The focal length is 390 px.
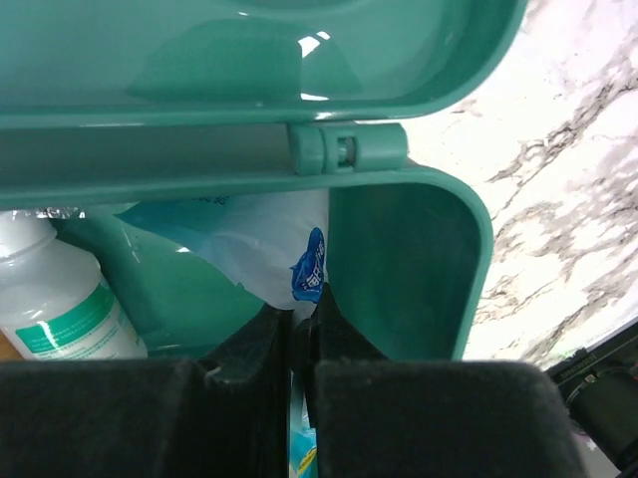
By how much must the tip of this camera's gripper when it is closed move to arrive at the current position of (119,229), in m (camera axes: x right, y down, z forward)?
(-0.092, -0.024, 0.042)

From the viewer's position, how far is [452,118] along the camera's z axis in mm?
205

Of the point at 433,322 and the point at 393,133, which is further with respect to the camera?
the point at 433,322

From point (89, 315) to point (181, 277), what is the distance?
51mm

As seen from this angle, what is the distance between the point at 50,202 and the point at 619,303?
385mm

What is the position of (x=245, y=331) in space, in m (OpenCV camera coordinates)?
(-0.018, 0.022, 0.096)

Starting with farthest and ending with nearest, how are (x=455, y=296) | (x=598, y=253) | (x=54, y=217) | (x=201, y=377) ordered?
(x=598, y=253), (x=54, y=217), (x=455, y=296), (x=201, y=377)

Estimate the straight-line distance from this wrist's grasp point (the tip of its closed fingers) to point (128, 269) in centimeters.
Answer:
10.7

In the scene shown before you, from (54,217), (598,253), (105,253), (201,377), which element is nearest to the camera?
(201,377)

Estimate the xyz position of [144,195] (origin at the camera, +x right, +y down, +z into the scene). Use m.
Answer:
(-0.030, -0.008, 0.067)

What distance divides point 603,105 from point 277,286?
226 mm

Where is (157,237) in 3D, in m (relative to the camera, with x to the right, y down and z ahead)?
(-0.083, -0.002, 0.198)

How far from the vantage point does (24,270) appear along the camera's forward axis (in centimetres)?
15.5

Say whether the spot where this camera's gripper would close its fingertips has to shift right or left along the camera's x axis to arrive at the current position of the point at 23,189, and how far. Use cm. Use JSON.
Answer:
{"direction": "left", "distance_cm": 4.3}

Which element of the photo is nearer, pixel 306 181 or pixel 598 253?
pixel 306 181

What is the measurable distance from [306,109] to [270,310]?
0.060 meters

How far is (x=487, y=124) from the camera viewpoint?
21.1 cm

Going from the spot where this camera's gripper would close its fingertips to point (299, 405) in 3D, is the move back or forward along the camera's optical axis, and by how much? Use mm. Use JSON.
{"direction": "back", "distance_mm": 41}

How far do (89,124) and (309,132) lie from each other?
0.118ft

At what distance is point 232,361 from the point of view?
0.250 feet

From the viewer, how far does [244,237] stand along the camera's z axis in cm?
10.4

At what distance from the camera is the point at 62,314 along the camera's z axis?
16.2 cm

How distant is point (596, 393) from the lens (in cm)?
32.5

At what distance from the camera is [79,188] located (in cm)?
6.5

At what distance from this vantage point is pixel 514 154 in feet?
0.736

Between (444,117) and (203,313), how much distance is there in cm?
17.1
